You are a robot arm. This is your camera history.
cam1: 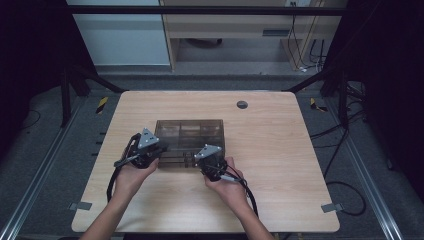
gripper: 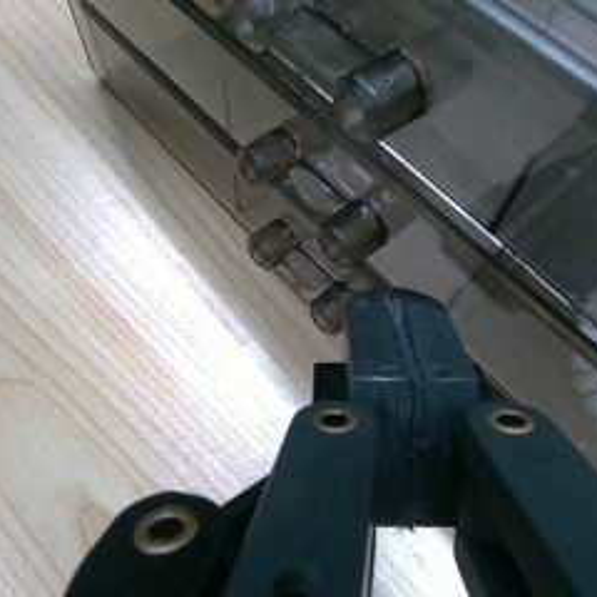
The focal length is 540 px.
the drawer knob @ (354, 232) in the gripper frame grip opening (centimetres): 1.1
